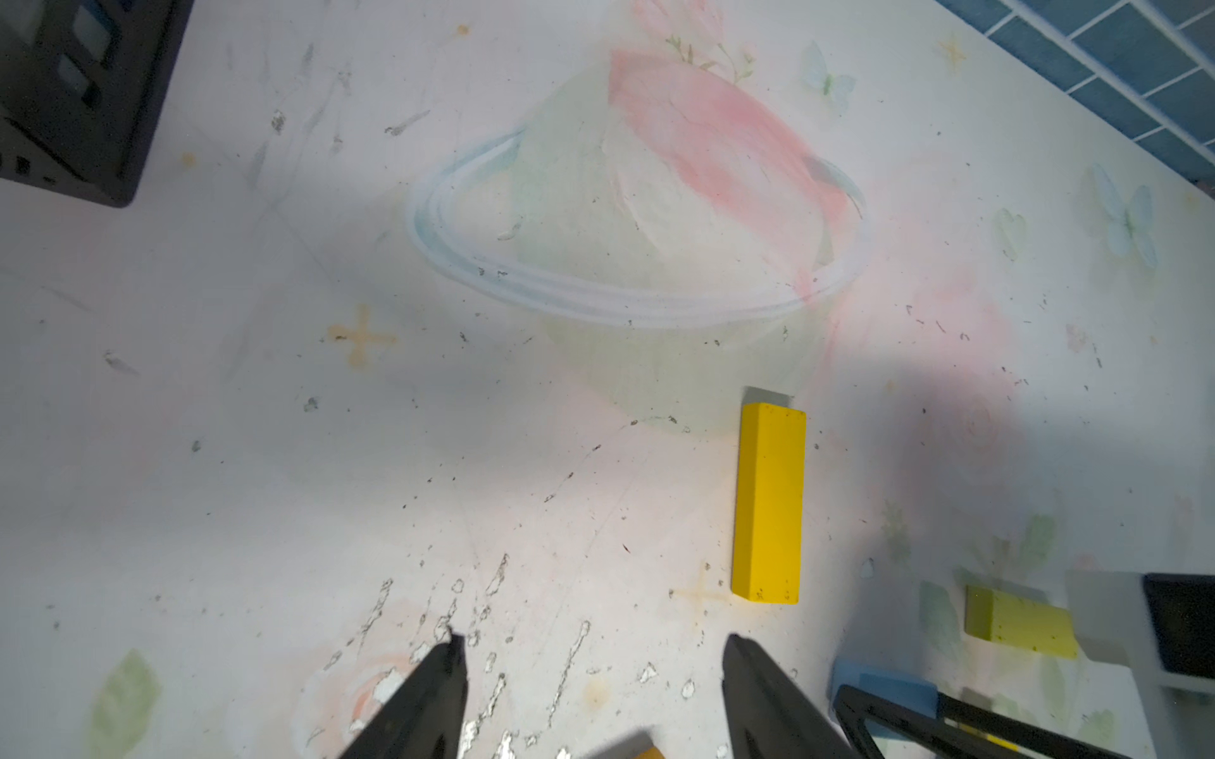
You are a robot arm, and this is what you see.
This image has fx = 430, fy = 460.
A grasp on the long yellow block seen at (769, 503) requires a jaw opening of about 0.03 m.
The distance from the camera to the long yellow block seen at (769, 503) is 0.21 m.
